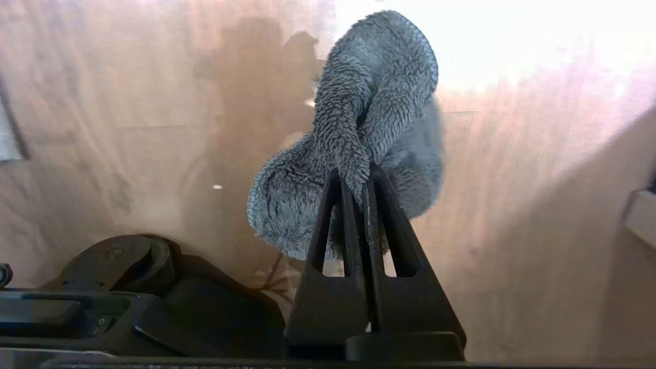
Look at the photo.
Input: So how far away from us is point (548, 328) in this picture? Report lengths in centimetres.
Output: 60.6 cm, roughly.
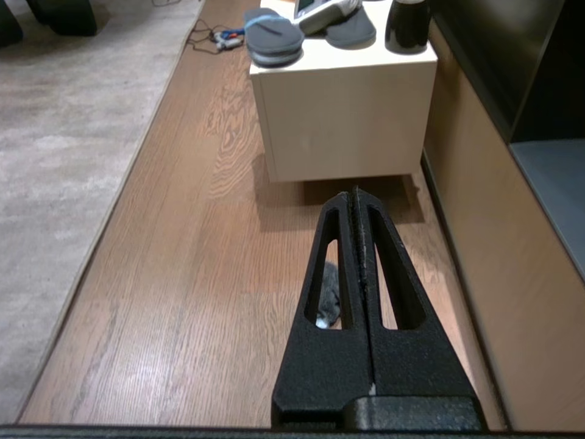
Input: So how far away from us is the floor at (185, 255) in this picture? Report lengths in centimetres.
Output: 101.3 cm, roughly.
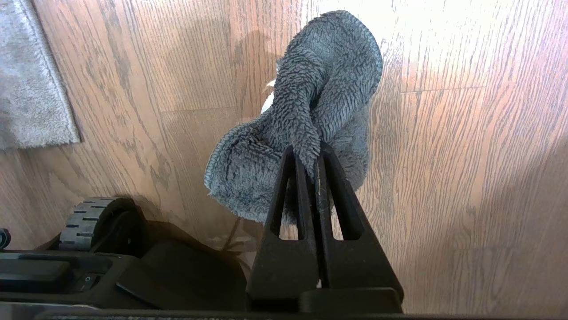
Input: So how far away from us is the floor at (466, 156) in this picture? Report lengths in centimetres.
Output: 48.2 cm, roughly.
